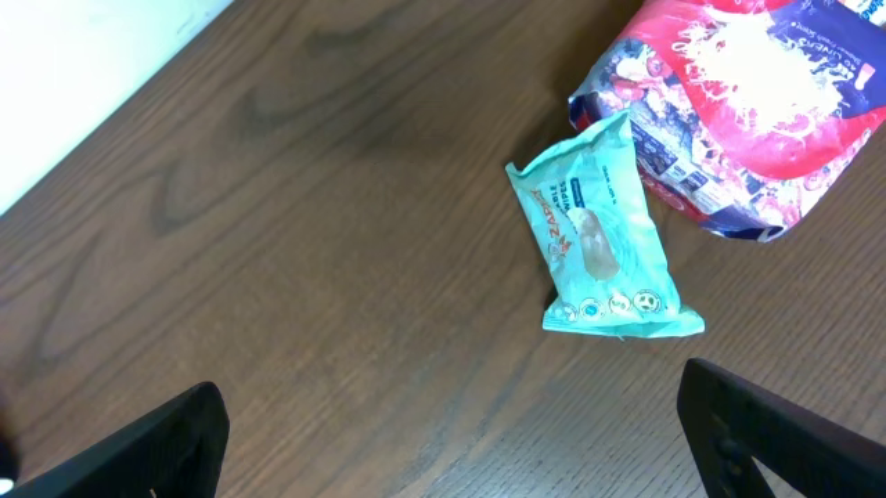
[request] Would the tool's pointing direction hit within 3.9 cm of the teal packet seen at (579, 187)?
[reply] no
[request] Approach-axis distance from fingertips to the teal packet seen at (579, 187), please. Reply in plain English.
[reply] The along-axis distance from the fingertips to the teal packet seen at (579, 187) works out to 6.7 in.
